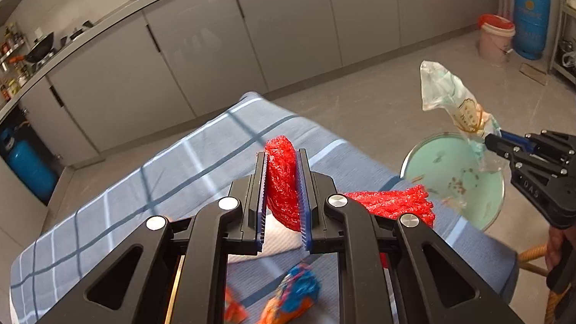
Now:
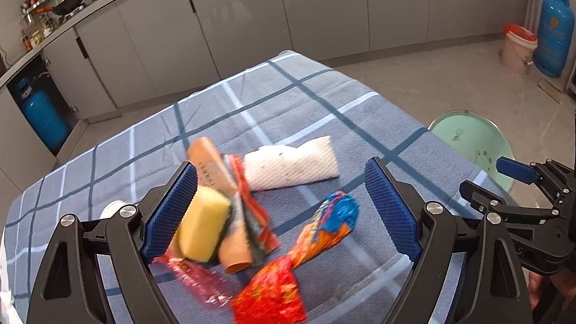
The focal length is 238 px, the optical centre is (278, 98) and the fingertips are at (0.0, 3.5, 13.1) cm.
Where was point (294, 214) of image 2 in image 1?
[260, 286]
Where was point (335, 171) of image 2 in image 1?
[296, 242]
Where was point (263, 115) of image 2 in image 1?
[224, 180]
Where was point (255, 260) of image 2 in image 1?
out of view
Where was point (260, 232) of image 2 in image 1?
[226, 307]
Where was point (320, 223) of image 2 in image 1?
[281, 300]
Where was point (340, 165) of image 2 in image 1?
[301, 235]
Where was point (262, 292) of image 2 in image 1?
out of view
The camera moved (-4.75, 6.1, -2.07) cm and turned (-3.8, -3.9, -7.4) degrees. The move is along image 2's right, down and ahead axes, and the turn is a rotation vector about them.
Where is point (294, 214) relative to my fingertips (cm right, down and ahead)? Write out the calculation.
Same point in image 1: (260, 286)
Lens distortion: too large to triangulate
Estimated depth ≈ 22.7 cm
Right of the camera ≈ 1.7 cm
Down from the camera ≈ 12.1 cm
From the fingertips = (right, down, depth) - fingertips = (1.7, 12.1, 22.7) - (0.0, 3.5, 13.1) = (1.7, 8.6, 9.6) cm
Is that point where the fingertips would close? no
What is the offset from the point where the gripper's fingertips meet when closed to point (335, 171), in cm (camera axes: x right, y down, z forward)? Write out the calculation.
Same point in image 1: (296, 242)
Lens distortion: too large to triangulate
Estimated depth ≈ 24.6 cm
Right of the camera ≈ 6.2 cm
Down from the camera ≈ 7.9 cm
From the fingertips = (right, down, depth) - fingertips = (6.2, 7.9, 24.6) - (0.0, 3.5, 13.1) = (6.2, 4.4, 11.5) cm
Is that point where the fingertips would close? no
